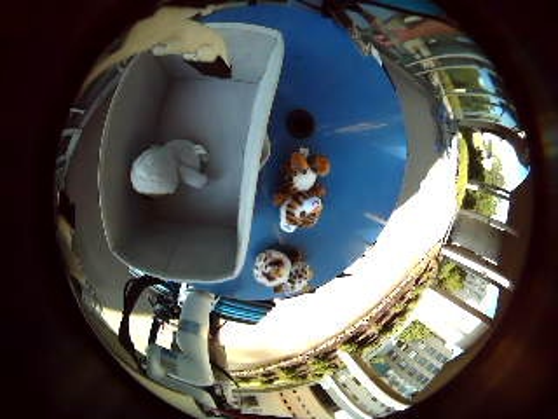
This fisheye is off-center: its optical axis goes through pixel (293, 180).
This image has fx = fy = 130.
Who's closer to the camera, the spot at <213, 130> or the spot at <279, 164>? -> Going with the spot at <213, 130>.
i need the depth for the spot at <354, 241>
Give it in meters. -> Estimated at 0.432 metres.
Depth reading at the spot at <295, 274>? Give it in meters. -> Its depth is about 0.286 metres.
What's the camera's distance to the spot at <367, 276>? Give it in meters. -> Roughly 1.912 metres from the viewpoint.
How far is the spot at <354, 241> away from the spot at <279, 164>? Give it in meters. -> Close to 0.376 metres.
